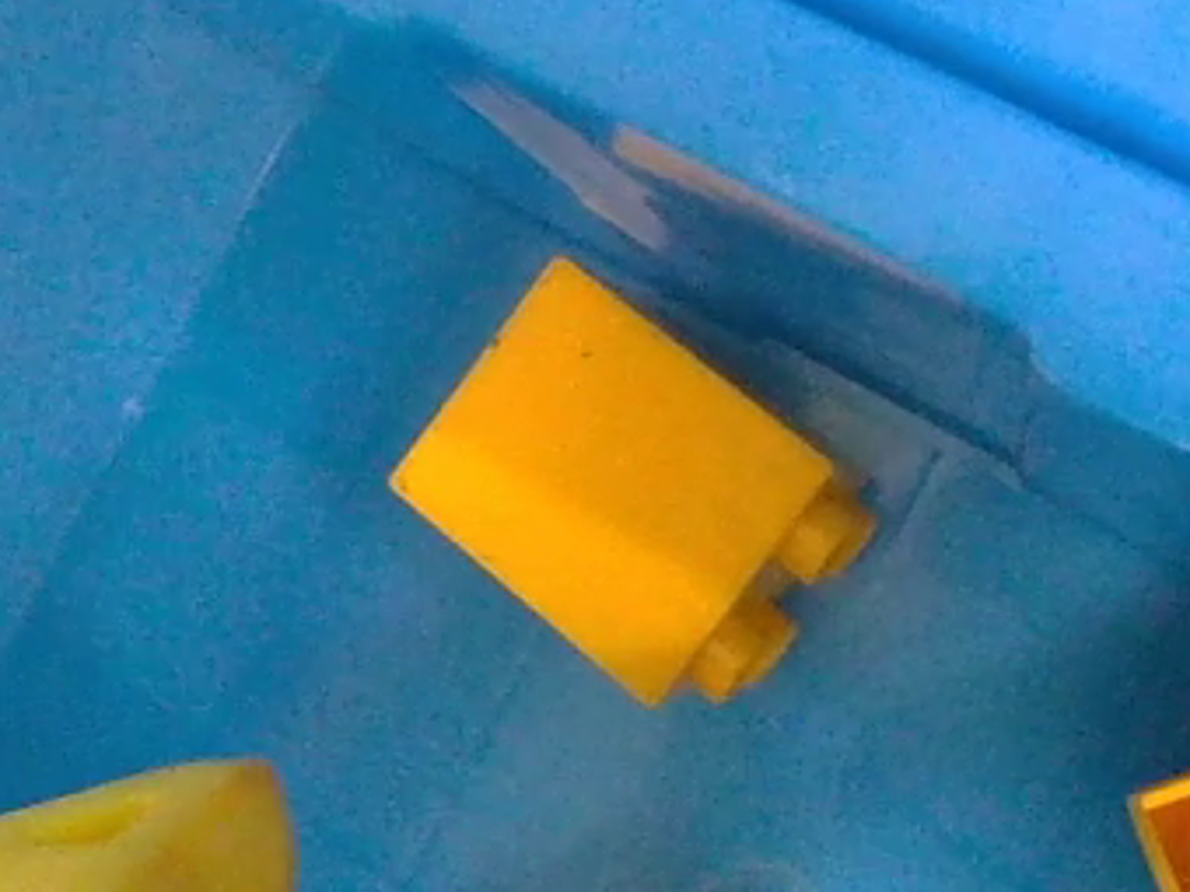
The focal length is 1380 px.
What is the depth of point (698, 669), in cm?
14.6
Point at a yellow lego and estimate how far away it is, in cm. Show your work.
Pixel: (596, 466)
Endpoints: (544, 618), (725, 381)
Size in pixels = sqrt((725 - 544)^2 + (618 - 381)^2) = 298 px
Actual size ≈ 3.1 cm
Distance from the camera = focal length * actual size / size in pixels = 1380 * 3.1 / 298 = 14.4 cm
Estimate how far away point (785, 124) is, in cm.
6.5
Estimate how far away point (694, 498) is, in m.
0.142
